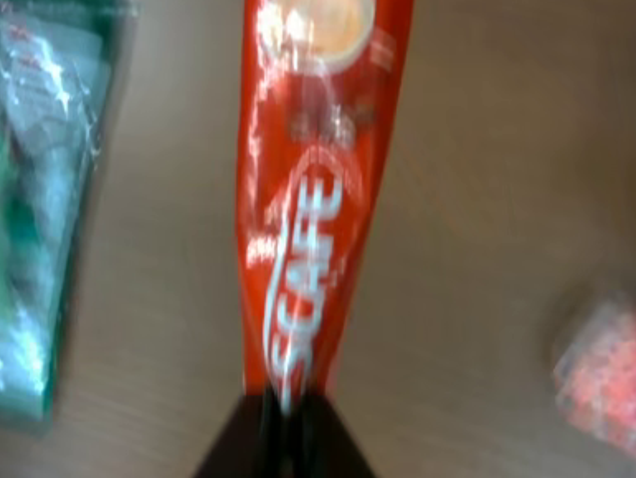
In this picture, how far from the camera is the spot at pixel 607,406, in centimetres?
30.0 cm

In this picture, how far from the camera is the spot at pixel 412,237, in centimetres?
29.6 cm

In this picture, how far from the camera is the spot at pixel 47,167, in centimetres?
30.8 cm

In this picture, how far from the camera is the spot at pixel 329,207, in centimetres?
7.2 cm

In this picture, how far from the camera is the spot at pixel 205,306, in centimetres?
32.4 cm

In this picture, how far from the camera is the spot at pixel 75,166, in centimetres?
31.0 cm

